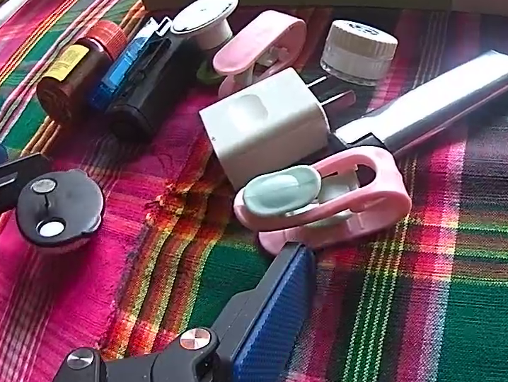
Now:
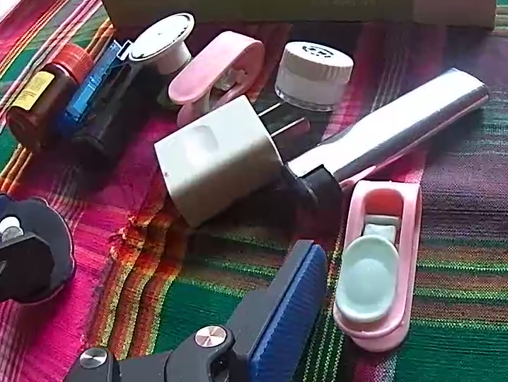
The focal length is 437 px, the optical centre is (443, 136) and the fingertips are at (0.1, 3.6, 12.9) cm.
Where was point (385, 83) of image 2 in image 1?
[425, 63]
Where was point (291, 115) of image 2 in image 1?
[336, 88]
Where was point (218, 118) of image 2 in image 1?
[266, 87]
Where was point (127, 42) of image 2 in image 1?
[165, 19]
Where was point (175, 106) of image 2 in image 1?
[216, 80]
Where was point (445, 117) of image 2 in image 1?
[486, 94]
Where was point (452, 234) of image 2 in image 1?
[496, 199]
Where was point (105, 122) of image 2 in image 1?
[144, 93]
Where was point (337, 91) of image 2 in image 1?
[383, 67]
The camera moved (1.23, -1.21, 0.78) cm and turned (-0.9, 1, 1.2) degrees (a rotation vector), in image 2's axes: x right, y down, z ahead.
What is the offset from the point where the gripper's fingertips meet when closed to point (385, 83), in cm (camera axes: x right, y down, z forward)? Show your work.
In image 1: (425, 63)
Lens distortion: small
With the camera's turn undone = (425, 63) rotated by (0.9, -1, -1.2) degrees = (416, 56)
Shift in x = 416 - 385 = 31 px
Pixels from centre = 416 - 443 = -27 px
Depth = (focal length * move right - pixels from centre * move ahead) / shift = (437 * 1.23 - (-27) * 0.78) / 31 = (537.51 - (-21.06)) / 31 = 558.57 / 31 = 18.0 cm
Right of the camera = (x - centre x) * depth / focal length = (385 - 443) * 18.0 / 437 = -2.4 cm
Down from the camera = (y - centre y) * depth / focal length = (83 - 136) * 18.0 / 437 = -2.2 cm
Offset = (right, down, depth) - fingertips = (-2.4, -2.2, 18.0) - (0.1, 3.6, 12.9) = (-2.5, -5.8, 5.1) cm
If I closed now, would that point be between the fingertips? no
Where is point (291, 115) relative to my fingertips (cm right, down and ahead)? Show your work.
In image 1: (336, 88)
Lens distortion: too large to triangulate
Estimated depth ~ 15.1 cm
Right of the camera ~ -5.5 cm
Down from the camera ~ -0.8 cm
Offset = (right, down, depth) - fingertips = (-5.5, -0.8, 15.1) - (0.1, 3.6, 12.9) = (-5.6, -4.4, 2.2) cm
If I closed now, would that point be between the fingertips? no
